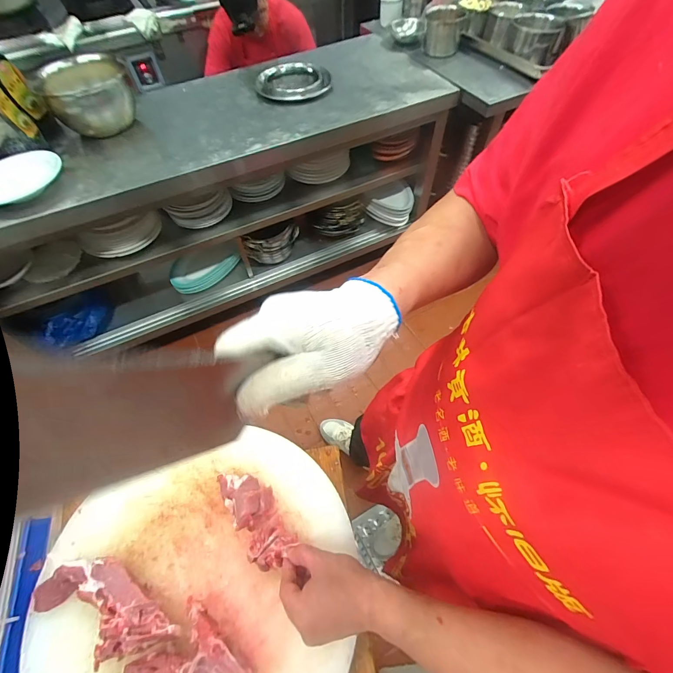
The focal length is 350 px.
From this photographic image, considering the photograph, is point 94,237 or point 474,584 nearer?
point 474,584

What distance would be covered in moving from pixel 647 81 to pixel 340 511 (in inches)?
19.88

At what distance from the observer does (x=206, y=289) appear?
1.532m

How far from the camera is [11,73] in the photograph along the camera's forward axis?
112.7 centimetres

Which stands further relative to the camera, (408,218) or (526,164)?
(408,218)

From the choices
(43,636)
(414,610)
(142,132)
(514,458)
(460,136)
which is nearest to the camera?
(514,458)

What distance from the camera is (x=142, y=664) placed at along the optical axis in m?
0.383

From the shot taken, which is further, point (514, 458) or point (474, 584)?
point (474, 584)

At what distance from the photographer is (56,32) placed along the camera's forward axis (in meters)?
1.831

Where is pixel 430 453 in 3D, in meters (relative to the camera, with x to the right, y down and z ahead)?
(0.093, 0.116, 0.343)

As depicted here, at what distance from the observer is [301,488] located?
49.6 centimetres

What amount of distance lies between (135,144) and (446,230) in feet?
4.071

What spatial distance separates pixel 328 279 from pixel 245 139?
736 millimetres

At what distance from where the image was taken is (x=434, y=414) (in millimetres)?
333

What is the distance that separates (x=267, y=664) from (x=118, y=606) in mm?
191

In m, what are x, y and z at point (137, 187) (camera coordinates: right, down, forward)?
(-0.591, -0.443, 1.033)

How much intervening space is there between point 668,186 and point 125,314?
5.594ft

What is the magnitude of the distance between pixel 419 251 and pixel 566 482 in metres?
0.212

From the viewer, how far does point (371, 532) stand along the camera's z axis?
1203 mm

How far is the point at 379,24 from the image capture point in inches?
60.30

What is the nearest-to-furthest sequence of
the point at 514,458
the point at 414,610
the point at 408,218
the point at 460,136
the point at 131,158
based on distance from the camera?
the point at 514,458
the point at 414,610
the point at 131,158
the point at 460,136
the point at 408,218

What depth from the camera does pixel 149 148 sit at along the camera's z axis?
3.754 ft

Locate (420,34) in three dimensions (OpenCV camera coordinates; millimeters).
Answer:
(354, -1270, 1464)
